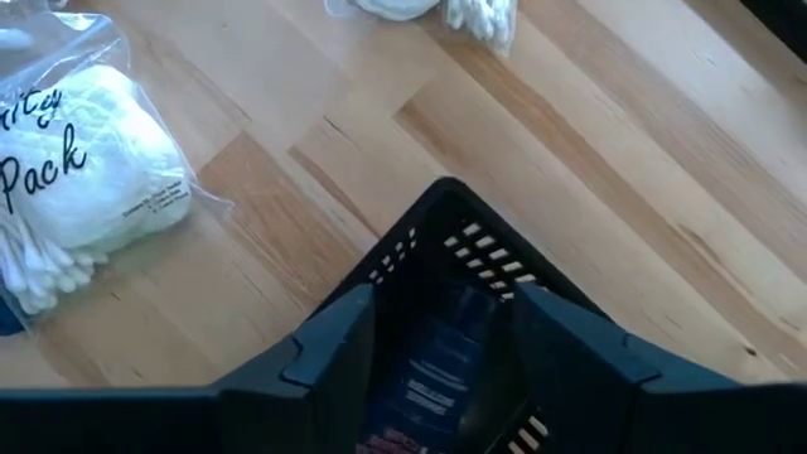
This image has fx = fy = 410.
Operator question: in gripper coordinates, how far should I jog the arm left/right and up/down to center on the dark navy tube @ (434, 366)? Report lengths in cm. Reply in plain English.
Move 0.2 centimeters left and 5.2 centimeters down.

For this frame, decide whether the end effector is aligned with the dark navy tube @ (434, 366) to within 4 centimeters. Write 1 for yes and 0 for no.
0

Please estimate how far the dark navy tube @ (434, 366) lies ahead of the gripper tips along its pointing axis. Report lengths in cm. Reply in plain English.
3.4 centimeters.

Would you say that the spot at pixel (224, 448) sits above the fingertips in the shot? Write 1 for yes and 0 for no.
0.

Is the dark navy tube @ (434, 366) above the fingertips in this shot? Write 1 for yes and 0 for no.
0.

